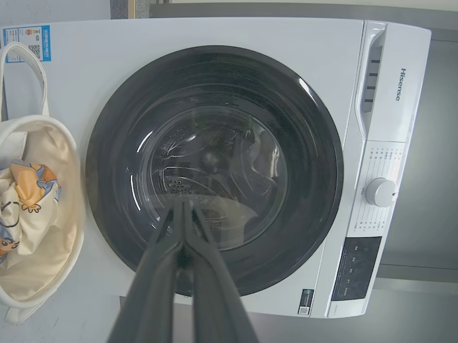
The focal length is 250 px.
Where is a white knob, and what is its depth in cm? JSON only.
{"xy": [380, 192], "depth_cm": 46.9}
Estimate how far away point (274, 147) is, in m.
0.487
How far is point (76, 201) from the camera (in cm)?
55.1
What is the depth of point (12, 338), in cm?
62.9
